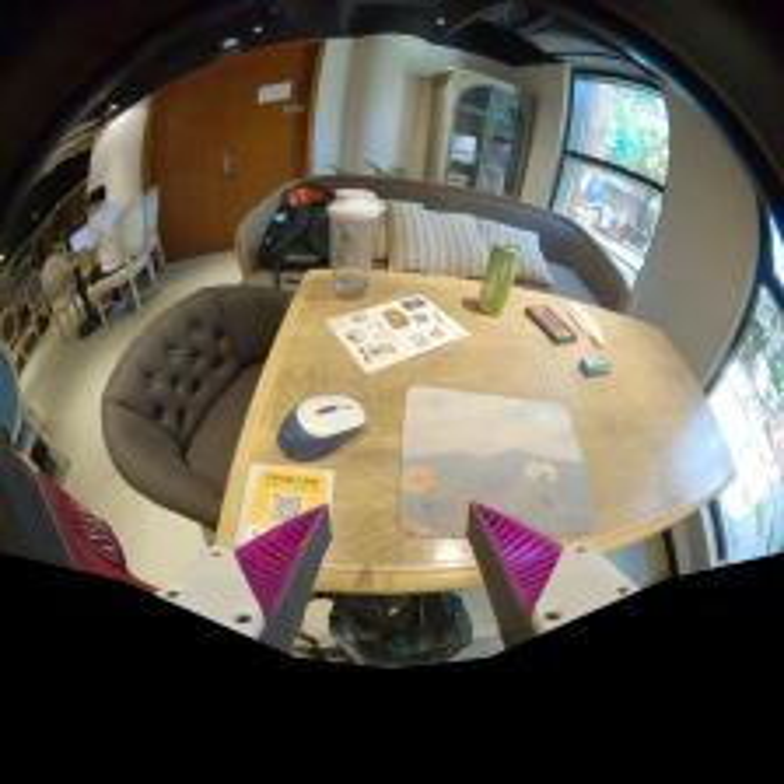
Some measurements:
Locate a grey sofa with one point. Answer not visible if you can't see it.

<183, 379>

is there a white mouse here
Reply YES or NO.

YES.

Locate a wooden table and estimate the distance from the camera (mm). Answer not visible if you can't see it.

<526, 369>, 491 mm

